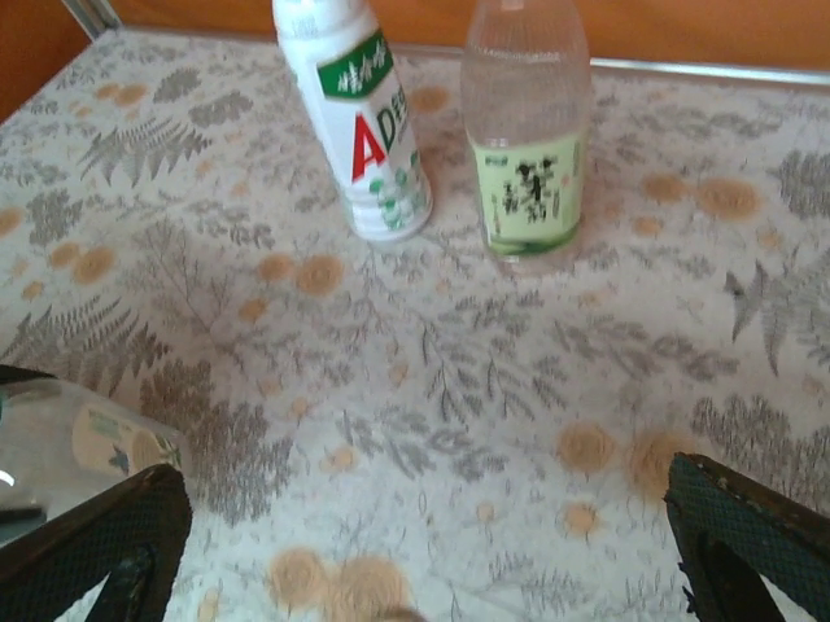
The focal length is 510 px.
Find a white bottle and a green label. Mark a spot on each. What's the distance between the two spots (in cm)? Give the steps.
White bottle: at (332, 42), depth ≈ 25.0 cm
Green label: at (355, 74), depth ≈ 26.5 cm
Gap across the image ≈ 1.4 cm
Depth gap = 26.5 - 25.0 = 1.5 cm
Total distance = √(gap across the image² + depth gap²) = √(1.4² + 1.5²) = 2.1 cm
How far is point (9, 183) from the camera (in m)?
0.527
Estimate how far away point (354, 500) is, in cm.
28.7
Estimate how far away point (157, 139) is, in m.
0.515
